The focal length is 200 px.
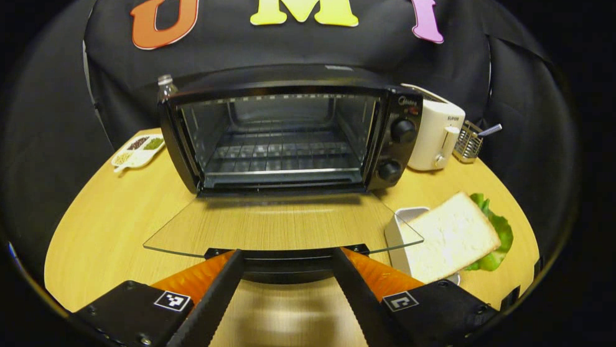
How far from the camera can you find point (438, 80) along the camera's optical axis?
57.8 centimetres

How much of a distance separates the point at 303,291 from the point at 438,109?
0.39 meters

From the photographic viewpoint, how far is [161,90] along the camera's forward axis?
28.3 centimetres

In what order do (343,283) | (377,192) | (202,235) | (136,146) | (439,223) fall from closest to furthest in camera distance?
(343,283) < (439,223) < (202,235) < (377,192) < (136,146)

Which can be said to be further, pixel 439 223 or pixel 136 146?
pixel 136 146

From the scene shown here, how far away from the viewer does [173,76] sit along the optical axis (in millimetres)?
465

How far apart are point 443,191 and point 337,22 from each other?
1.981ft

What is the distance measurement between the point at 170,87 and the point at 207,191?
255 mm

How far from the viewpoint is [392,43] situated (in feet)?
1.59

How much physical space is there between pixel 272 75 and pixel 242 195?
0.21m

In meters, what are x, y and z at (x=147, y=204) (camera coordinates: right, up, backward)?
(-0.309, -0.071, -0.288)

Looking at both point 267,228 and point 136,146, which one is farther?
point 136,146

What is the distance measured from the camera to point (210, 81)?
0.768ft

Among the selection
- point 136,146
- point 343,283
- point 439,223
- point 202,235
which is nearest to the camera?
point 343,283

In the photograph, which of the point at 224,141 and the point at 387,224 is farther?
the point at 224,141

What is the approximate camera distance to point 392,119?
8.97 inches

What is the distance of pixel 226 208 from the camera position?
301 mm

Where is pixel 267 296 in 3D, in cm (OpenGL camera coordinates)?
(-4.5, -17.0, -19.5)

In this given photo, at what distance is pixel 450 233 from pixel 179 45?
83.6cm

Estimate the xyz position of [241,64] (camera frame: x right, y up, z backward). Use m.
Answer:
(-0.193, 0.372, -0.488)

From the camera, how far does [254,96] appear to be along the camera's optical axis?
19.6 cm

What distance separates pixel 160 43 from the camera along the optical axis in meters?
0.38

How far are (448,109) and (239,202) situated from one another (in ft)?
1.39
